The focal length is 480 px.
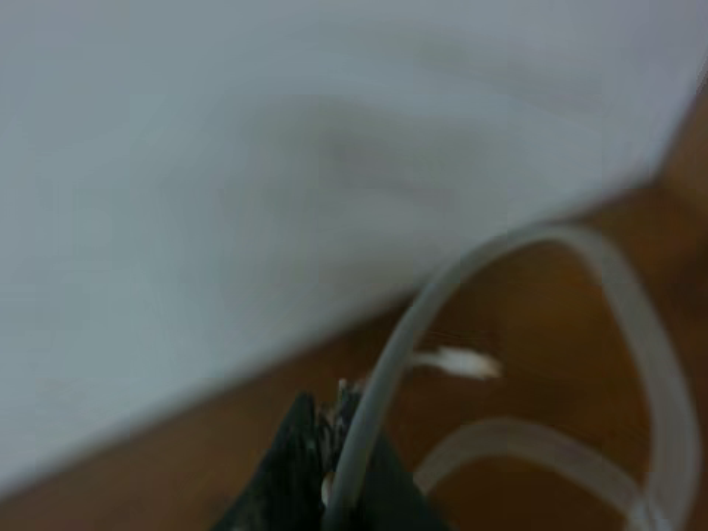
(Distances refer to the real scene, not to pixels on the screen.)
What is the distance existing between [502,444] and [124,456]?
0.733ft

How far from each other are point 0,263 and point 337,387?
0.626ft

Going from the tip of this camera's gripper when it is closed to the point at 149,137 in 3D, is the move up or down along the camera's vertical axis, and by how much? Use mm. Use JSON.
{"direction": "up", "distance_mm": 83}

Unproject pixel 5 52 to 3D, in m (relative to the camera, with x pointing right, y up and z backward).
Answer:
(-0.105, 0.064, -0.134)

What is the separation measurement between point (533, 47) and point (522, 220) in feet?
0.465

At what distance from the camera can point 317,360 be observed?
0.308 meters

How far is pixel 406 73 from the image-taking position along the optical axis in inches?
8.35

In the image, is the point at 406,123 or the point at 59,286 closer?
the point at 59,286

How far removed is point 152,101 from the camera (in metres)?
0.166

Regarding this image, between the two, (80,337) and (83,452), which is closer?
(80,337)

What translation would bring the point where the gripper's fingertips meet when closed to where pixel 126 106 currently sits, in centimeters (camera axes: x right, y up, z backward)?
(-7.3, 9.1, -6.9)

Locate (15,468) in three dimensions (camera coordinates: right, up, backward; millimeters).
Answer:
(-212, -127, -281)

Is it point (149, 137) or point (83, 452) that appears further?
point (83, 452)

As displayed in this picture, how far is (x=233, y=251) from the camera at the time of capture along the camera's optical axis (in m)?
0.241

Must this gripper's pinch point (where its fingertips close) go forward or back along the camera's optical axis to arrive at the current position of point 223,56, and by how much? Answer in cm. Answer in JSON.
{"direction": "forward", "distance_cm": 7.3}

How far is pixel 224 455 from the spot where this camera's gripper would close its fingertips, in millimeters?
212

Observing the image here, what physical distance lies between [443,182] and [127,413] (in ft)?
0.799

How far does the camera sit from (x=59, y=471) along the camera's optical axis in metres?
0.282

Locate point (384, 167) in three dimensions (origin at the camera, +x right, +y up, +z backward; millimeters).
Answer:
(15, 51, -249)

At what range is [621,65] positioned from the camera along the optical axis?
0.921 ft

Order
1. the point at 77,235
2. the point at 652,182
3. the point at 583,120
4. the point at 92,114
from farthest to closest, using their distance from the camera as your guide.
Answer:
1. the point at 652,182
2. the point at 583,120
3. the point at 77,235
4. the point at 92,114

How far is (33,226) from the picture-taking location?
0.177 meters

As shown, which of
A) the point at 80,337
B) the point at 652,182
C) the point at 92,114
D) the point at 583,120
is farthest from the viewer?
the point at 652,182

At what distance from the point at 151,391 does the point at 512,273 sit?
0.249 meters

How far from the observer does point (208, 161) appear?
19.6cm

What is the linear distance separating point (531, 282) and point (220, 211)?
0.690 feet

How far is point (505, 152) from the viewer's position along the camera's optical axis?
0.950 feet
